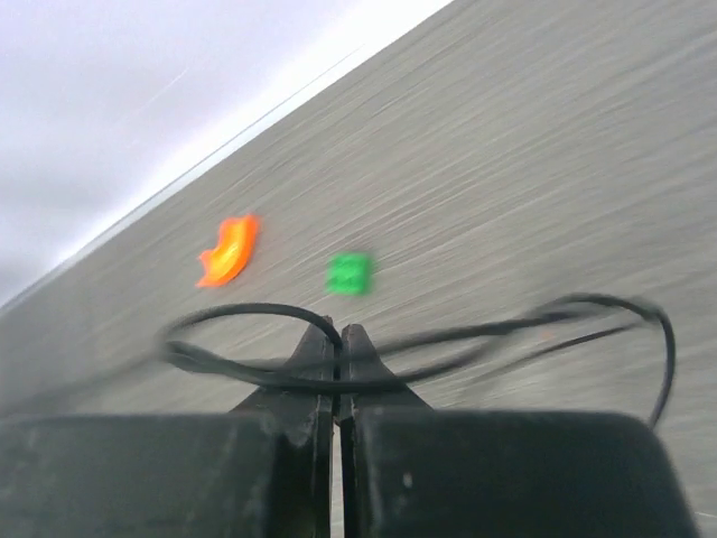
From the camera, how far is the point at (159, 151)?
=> About 558 mm.
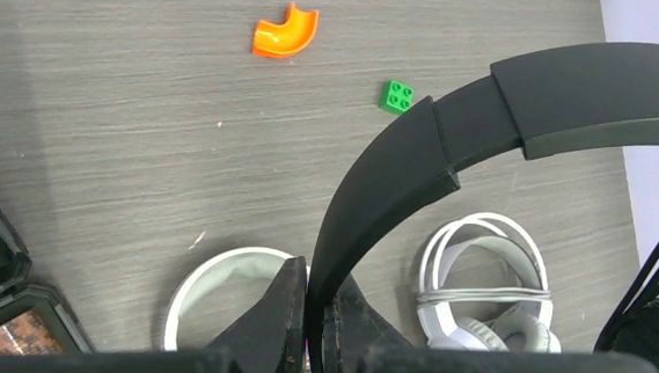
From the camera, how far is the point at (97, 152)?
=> About 477 mm.
